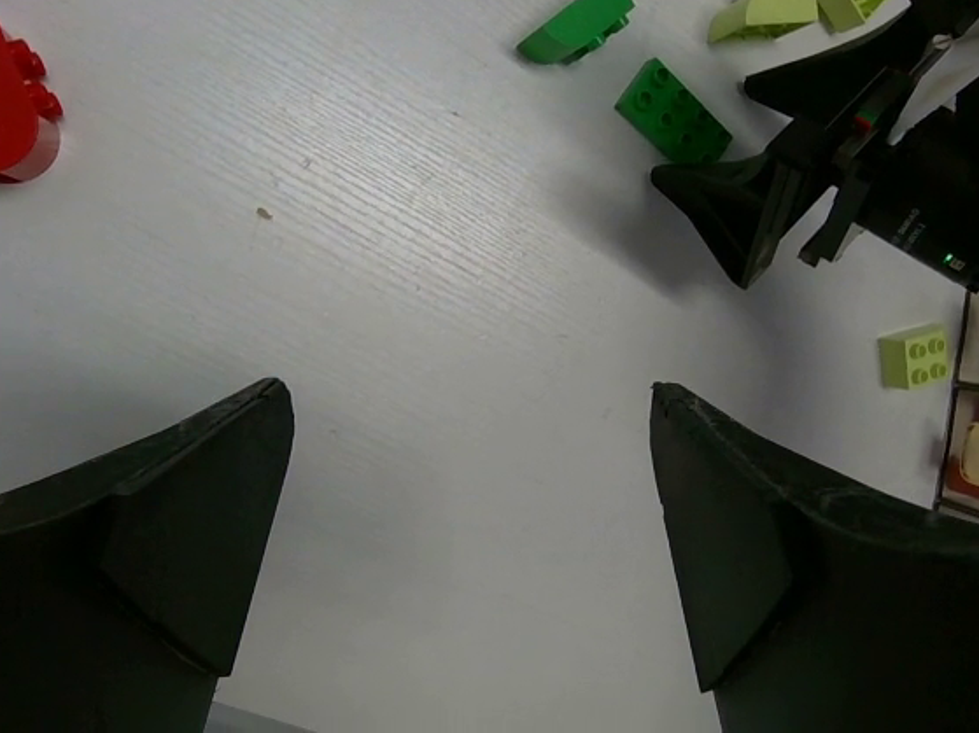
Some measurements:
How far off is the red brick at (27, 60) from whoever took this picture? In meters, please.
0.251m
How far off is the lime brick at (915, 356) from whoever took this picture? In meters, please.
0.415m
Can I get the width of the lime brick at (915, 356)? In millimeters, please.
43mm
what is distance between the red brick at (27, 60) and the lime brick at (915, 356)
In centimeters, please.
47.4cm
